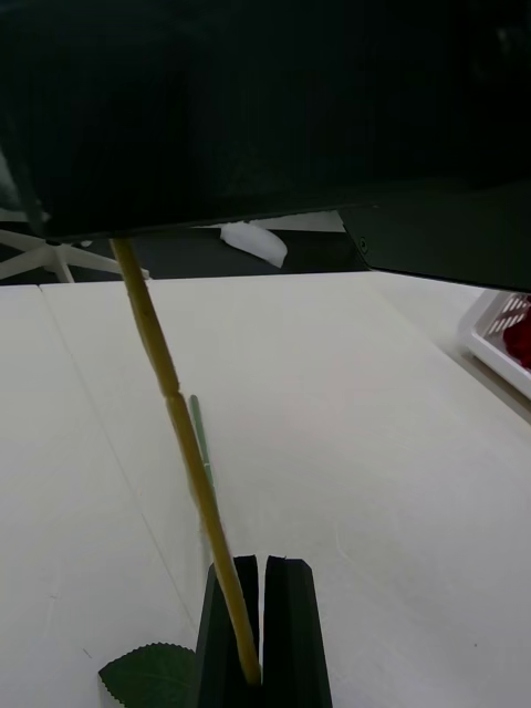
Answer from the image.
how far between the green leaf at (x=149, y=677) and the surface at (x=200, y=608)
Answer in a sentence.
The segment joining the green leaf at (x=149, y=677) and the surface at (x=200, y=608) has a length of 4.8 centimeters.

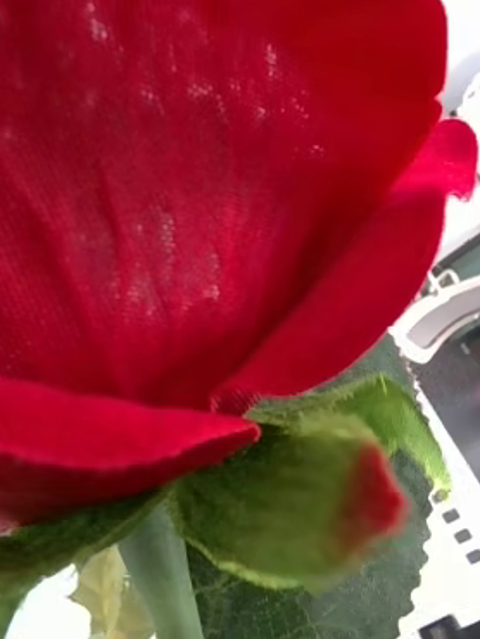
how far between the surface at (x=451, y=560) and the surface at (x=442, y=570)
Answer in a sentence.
The segment joining the surface at (x=451, y=560) and the surface at (x=442, y=570) has a length of 1.6 centimeters.

